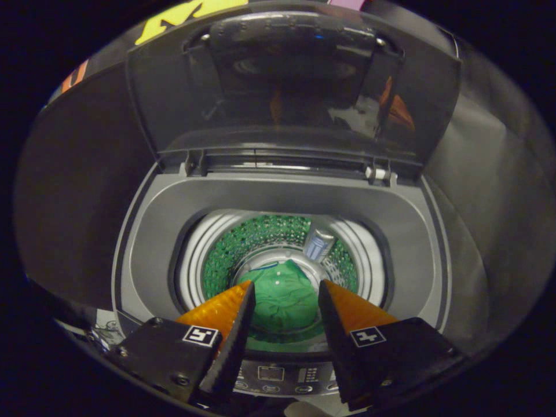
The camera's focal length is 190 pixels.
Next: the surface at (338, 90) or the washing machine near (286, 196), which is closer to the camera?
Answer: surface at (338, 90)
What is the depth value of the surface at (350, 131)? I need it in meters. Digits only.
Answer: 0.172
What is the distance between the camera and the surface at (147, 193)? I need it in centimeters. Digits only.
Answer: 19.7
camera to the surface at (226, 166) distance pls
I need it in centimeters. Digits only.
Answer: 20.8
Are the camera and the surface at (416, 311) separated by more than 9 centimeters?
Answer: yes
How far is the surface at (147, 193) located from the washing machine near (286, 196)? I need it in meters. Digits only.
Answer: 0.179
